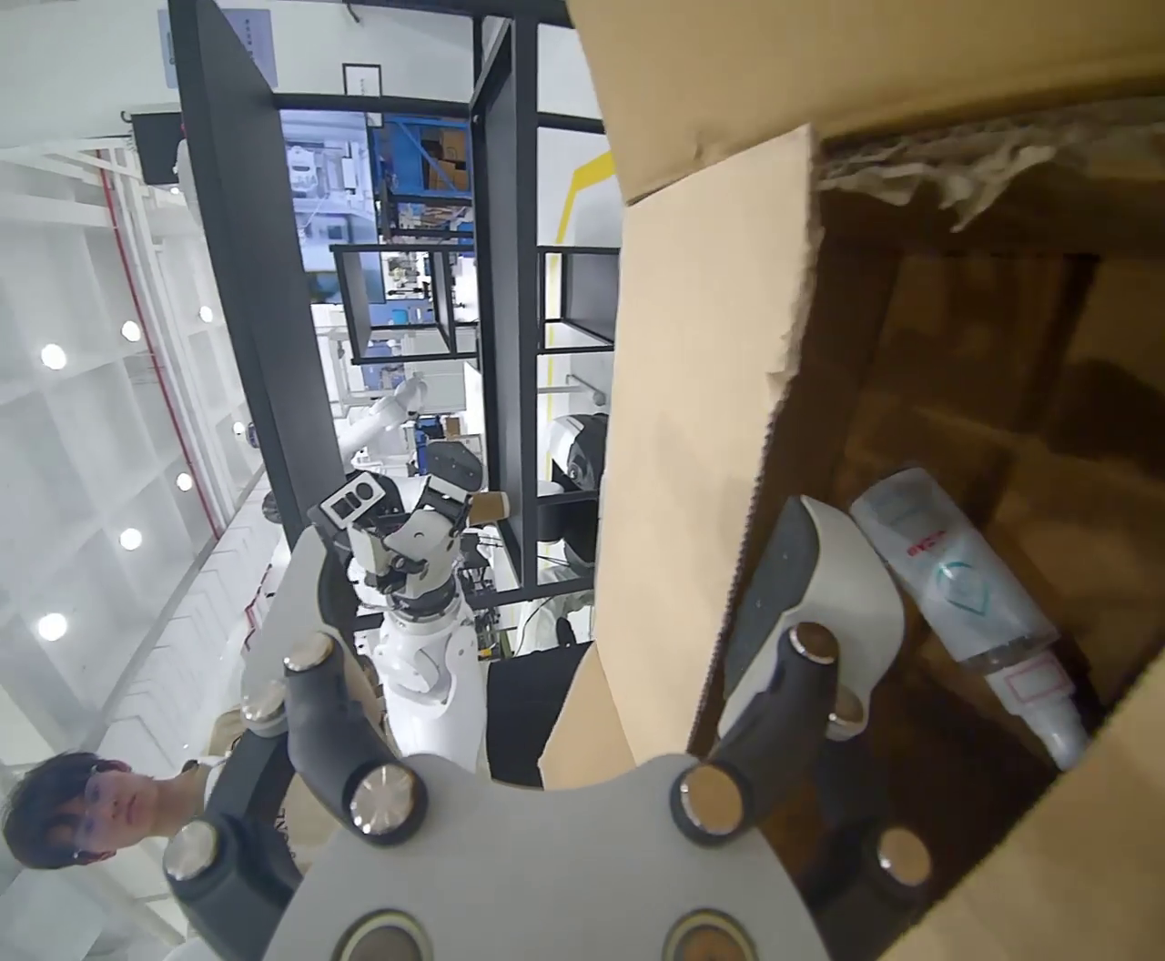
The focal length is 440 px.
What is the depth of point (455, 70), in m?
2.496
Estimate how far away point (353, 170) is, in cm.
251.5
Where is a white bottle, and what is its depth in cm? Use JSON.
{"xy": [968, 595], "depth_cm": 17.0}
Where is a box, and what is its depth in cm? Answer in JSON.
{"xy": [972, 328], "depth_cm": 18.2}
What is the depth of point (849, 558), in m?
0.080
